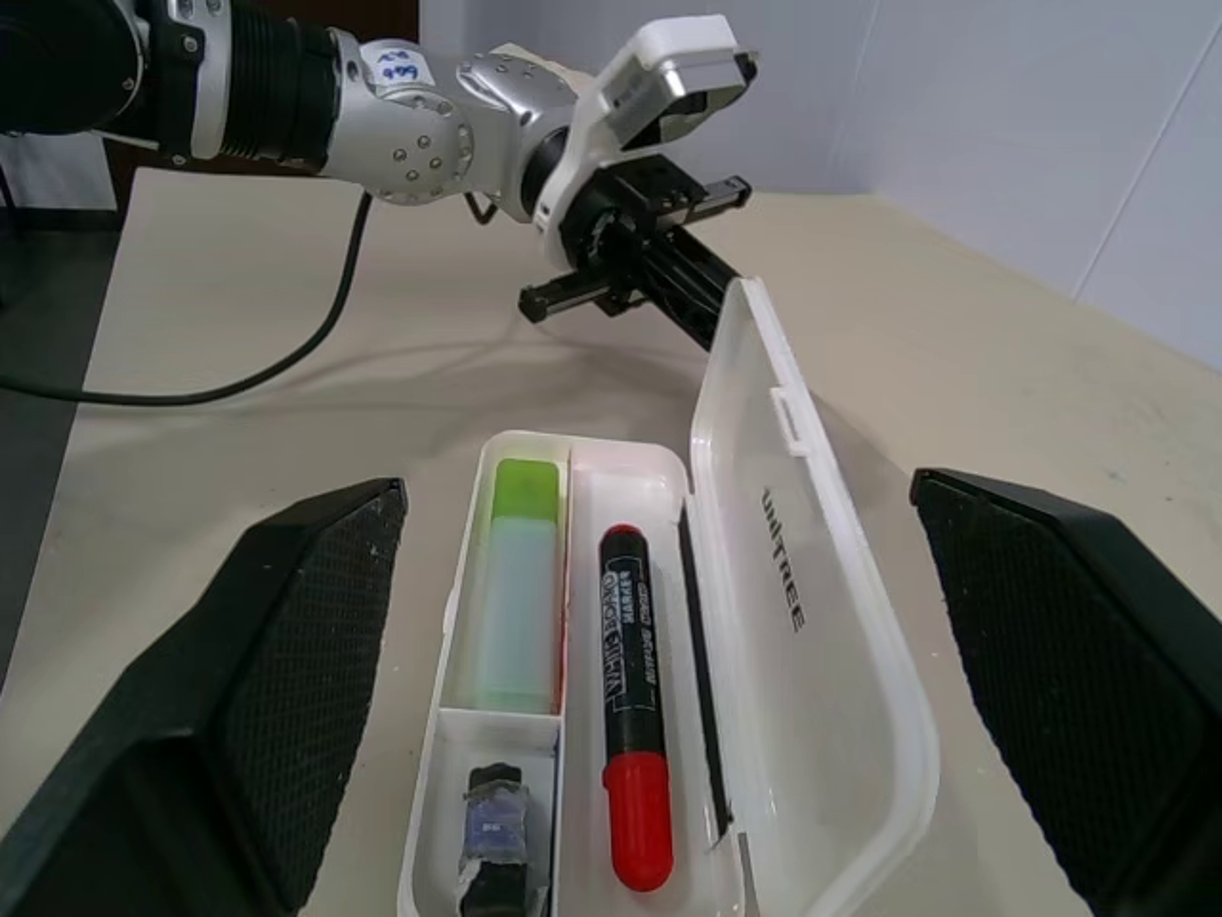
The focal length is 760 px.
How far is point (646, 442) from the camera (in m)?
0.38
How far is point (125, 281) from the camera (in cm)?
42.1
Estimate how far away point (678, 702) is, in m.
0.26
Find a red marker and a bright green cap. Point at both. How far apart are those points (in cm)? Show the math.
Red marker: at (634, 774), depth ≈ 22.2 cm
Bright green cap: at (527, 486), depth ≈ 31.3 cm
Offset across the image ≈ 9.1 cm
Depth offset = 31.3 - 22.2 = 9.1 cm
Straight-line distance = √(offset across the image² + depth offset²) = √(9.1² + 9.1²) = 12.9 cm
